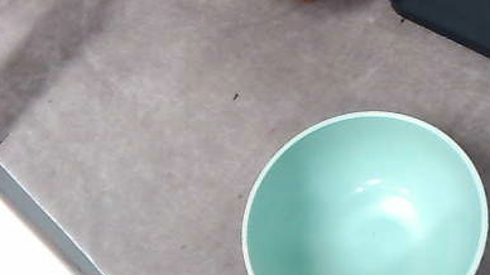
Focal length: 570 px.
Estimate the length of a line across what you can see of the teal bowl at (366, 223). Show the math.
Actual size ≈ 11.9 cm
Opposite edges: (243, 228), (486, 228)
Size in pixels = 486 - 243 = 243 px
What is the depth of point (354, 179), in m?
0.33
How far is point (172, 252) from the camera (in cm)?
37.2
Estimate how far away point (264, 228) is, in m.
0.31
